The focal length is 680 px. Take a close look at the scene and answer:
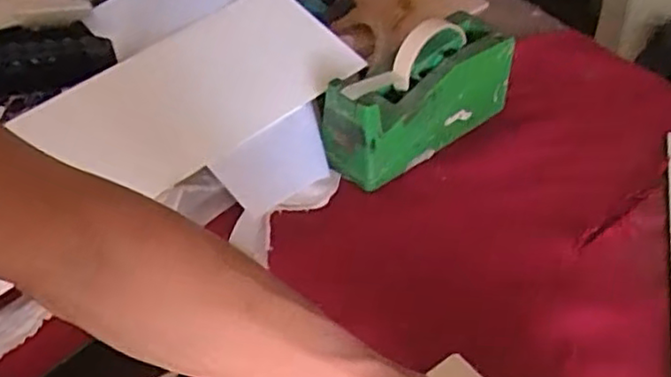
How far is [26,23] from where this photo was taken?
785mm

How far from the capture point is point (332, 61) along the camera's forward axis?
679 mm

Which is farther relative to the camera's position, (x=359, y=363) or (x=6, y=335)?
(x=6, y=335)

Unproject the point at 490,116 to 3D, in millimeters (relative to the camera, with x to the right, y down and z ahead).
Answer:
(166, -78, 724)

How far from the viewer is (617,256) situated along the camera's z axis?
0.57 meters

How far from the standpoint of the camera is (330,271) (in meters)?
0.60

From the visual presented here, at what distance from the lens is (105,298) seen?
1.100ft

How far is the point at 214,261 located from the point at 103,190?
0.213ft

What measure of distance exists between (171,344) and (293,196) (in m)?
0.28

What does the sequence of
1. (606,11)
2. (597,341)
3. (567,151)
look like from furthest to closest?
(606,11), (567,151), (597,341)

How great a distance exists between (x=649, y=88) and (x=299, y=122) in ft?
1.30

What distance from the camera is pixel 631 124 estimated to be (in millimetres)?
695

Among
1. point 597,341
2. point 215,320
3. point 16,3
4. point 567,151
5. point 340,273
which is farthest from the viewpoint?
point 16,3

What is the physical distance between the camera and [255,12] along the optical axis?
71.8 cm

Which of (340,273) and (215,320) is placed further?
(340,273)

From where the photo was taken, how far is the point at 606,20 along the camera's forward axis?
1497 millimetres

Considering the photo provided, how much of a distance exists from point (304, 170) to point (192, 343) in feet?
0.96

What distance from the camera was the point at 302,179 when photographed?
0.62 m

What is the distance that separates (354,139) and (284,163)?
0.07 meters

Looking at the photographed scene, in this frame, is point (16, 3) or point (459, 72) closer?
point (459, 72)

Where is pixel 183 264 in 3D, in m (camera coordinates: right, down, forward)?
(-0.077, 0.038, 0.348)

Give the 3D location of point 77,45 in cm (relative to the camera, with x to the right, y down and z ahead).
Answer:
(-26.5, -14.8, 71.3)

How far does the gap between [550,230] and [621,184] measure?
0.302 ft
